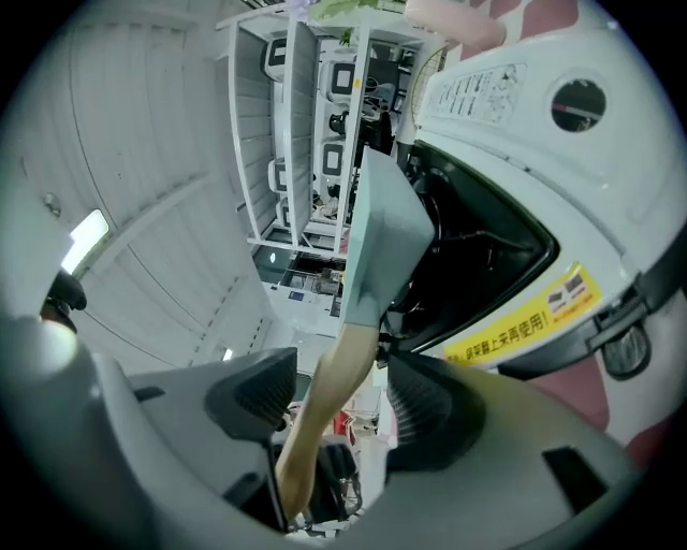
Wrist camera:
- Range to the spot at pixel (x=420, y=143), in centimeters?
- Approx. 15.1cm.
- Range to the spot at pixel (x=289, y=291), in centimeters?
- Approx. 502.1cm.
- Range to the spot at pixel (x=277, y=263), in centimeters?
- Approx. 545.0cm.
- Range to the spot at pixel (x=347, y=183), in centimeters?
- Approx. 108.1cm.
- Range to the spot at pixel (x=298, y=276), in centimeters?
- Approx. 539.5cm.
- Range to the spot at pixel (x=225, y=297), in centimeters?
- Approx. 261.7cm.
